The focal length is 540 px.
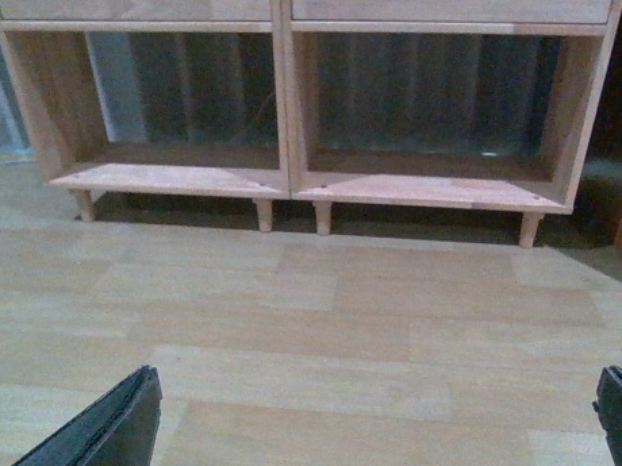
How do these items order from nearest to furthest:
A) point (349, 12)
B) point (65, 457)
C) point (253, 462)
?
point (65, 457) → point (253, 462) → point (349, 12)

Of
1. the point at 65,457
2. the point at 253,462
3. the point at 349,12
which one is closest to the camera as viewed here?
the point at 65,457

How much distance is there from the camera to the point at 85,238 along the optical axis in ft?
4.149

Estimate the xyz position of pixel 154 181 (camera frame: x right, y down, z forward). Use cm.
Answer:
(-36.6, -11.9, 128.8)

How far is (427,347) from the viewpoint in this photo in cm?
90.8

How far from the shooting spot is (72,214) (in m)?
1.376

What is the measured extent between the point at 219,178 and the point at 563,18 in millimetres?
779

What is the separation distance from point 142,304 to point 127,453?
3.293 feet

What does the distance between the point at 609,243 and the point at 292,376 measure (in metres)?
0.799

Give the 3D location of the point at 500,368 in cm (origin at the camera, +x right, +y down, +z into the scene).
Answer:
(31.1, 22.2, 85.9)

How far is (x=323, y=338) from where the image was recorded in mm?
938

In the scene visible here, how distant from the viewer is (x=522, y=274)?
1.090 m

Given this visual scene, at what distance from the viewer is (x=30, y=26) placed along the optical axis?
1.073 m

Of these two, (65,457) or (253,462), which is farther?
(253,462)

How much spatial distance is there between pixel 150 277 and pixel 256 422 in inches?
18.23

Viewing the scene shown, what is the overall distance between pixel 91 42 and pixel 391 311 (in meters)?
0.983

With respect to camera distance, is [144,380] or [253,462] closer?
[144,380]

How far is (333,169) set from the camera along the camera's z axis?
1328 millimetres

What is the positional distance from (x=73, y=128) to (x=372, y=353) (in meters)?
0.900

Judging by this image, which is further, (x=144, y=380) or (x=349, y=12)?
(x=349, y=12)

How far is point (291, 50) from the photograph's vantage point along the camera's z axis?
1.029 meters

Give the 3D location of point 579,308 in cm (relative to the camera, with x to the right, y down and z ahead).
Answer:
(50.6, 14.3, 98.6)

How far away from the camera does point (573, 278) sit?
106.8 centimetres
